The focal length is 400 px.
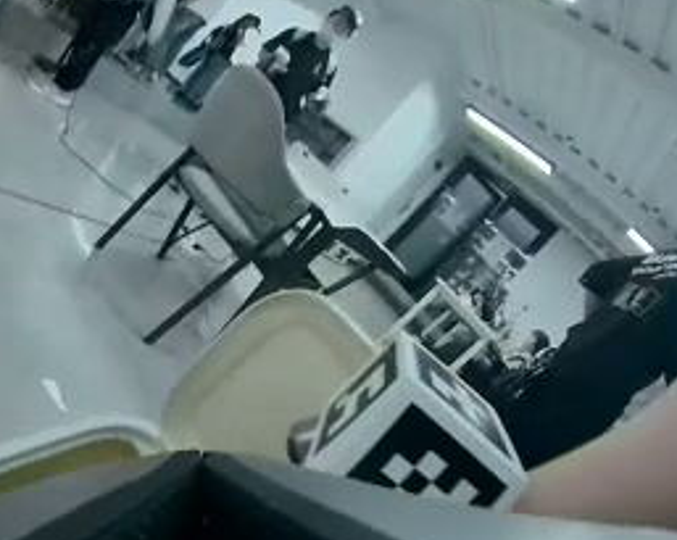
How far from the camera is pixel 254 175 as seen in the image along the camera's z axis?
3.280ft

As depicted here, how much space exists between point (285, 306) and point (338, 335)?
0.05 m

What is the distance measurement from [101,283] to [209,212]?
0.42 m

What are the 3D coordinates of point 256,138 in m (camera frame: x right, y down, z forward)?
(-0.193, -0.335, 0.968)

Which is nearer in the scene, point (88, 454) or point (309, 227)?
point (88, 454)

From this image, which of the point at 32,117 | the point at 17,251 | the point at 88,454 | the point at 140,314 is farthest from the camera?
the point at 32,117

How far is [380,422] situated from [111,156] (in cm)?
229.7

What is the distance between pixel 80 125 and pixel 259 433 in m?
2.36

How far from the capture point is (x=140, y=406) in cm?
88.2

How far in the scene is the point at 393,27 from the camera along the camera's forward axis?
14.584ft

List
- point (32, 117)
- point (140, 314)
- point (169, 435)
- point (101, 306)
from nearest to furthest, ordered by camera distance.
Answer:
1. point (169, 435)
2. point (101, 306)
3. point (140, 314)
4. point (32, 117)

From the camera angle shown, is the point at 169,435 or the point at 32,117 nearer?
the point at 169,435

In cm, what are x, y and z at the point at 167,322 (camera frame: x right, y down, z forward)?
(-49.0, 16.0, 108.3)

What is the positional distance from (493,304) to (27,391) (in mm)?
4063

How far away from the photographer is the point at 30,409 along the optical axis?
0.60 meters

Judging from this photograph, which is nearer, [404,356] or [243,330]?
[404,356]

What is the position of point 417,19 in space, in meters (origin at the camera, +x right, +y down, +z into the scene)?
(1.049, -2.816, 4.315)

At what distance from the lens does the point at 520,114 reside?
4560 mm

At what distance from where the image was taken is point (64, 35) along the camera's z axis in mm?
2413

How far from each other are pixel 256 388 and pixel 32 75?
9.490ft

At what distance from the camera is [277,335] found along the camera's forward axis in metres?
0.34

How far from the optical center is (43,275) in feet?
2.93

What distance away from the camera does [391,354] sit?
0.585 ft
